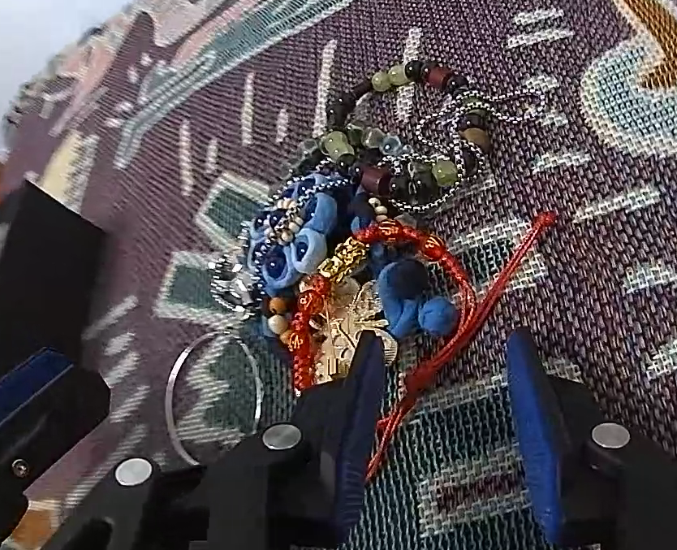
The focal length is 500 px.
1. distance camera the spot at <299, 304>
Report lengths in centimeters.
Looks like 15.1 cm.
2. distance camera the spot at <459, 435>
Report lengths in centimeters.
Looks like 12.5 cm.
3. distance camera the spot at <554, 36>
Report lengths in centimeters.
Looks like 15.7 cm.
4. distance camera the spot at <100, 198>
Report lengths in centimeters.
Looks like 29.5 cm.
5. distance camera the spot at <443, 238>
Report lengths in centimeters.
Looks like 15.0 cm.
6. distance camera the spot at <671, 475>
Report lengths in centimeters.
Looks like 6.1 cm.
